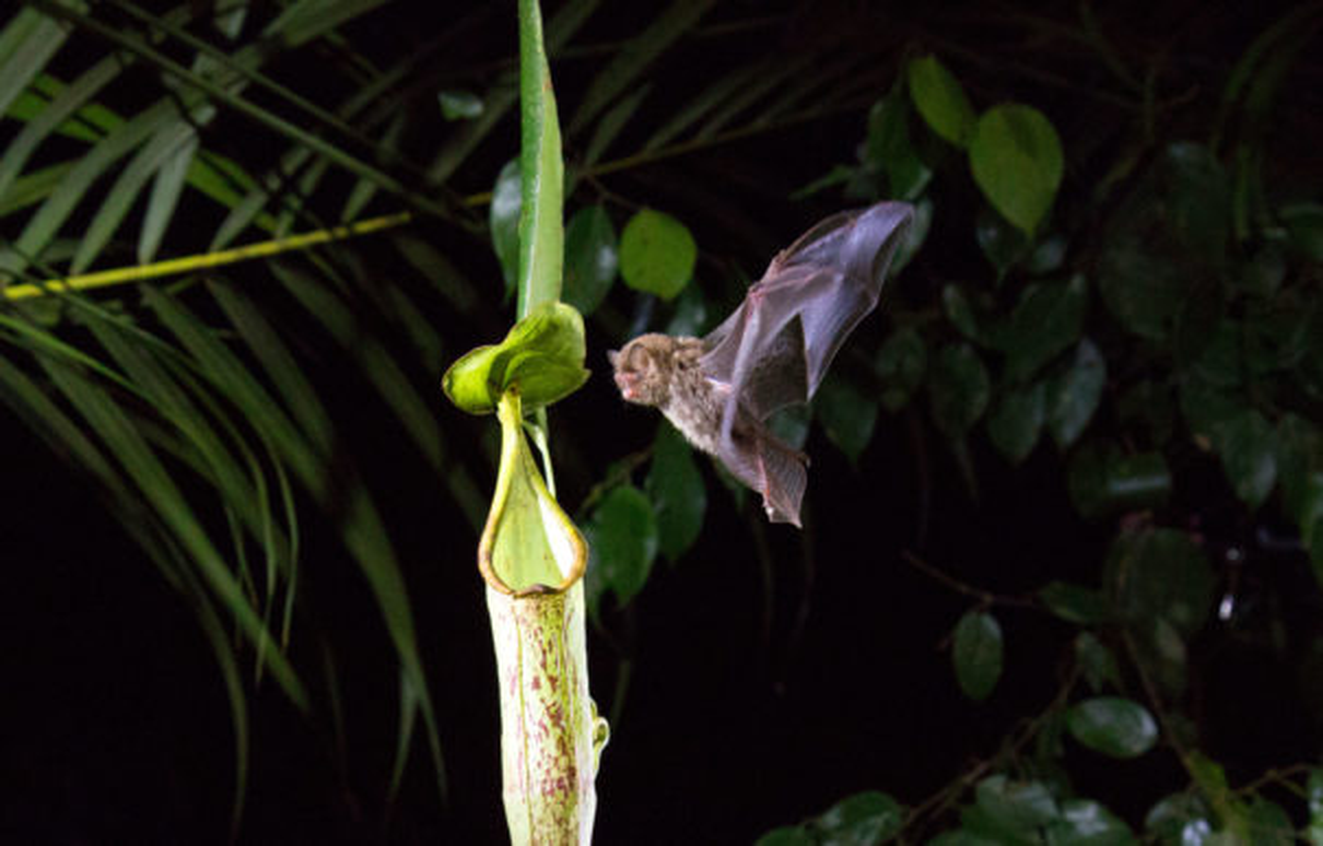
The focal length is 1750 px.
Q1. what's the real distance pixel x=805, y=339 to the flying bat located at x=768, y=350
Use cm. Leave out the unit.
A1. 2.5

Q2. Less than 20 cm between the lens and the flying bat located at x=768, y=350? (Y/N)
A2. N

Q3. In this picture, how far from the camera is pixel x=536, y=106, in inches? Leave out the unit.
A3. 15.7

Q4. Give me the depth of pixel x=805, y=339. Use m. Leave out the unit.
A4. 0.529

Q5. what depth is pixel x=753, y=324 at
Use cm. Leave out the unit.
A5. 45.8

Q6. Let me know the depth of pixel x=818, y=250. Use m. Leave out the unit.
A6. 0.488

